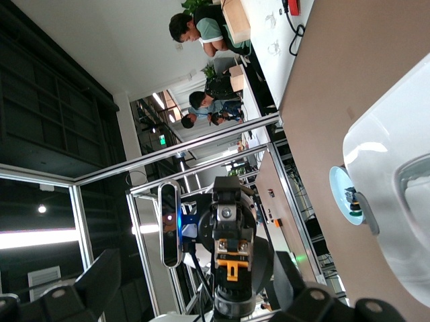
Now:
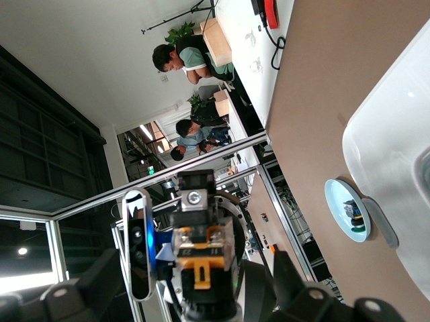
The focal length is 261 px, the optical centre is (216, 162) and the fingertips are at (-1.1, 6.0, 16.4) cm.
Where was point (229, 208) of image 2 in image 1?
[244, 200]
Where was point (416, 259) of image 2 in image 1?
[390, 246]
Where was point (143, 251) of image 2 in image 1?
[174, 232]
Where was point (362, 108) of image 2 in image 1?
[364, 118]
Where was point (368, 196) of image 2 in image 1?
[359, 192]
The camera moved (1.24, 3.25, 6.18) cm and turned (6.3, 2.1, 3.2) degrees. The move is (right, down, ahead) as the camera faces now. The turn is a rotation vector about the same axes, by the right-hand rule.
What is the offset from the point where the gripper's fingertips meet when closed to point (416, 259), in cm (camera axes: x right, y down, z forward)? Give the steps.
In image 1: (390, 246)
Lens distortion: small
With the camera's turn undone = (390, 246) rotated by (-6.3, -2.1, -3.2) degrees = (388, 267)
Shift in x = 388 - 416 = -28 px
Pixels from centre = 388 - 216 = 172 px
Depth = (focal length * move right - pixels from centre * move ahead) / shift = (261 * 1.24 - 172 * 6.18) / (-28) = (323.64 - 1062.96) / (-28) = -739.32 / (-28) = 26.4 cm
Right of the camera ≈ 20.5 cm
Down from the camera ≈ 9.9 cm
From the fingertips = (right, down, depth) - fingertips = (20.5, 9.9, 26.4) - (-1.1, 6.0, 16.4) = (21.6, 3.9, 10.0) cm
Between the fingers? no
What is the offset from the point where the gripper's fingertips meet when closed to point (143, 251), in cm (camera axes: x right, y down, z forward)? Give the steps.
In image 1: (174, 232)
Lens distortion: small
With the camera's turn undone = (174, 232) rotated by (-6.3, -2.1, -3.2) degrees = (167, 267)
Shift in x = 167 - 143 = 24 px
Pixels from centre = 167 - 216 = -49 px
Depth = (focal length * move right - pixels from centre * move ahead) / shift = (261 * 1.24 - (-49) * 6.18) / 24 = (323.64 - (-302.82)) / 24 = 626.46 / 24 = 26.1 cm
Right of the camera ≈ -7.4 cm
Down from the camera ≈ 9.1 cm
From the fingertips = (right, down, depth) - fingertips = (-7.4, 9.1, 26.1) - (-1.1, 6.0, 16.4) = (-6.3, 3.1, 9.7) cm
Between the fingers? no
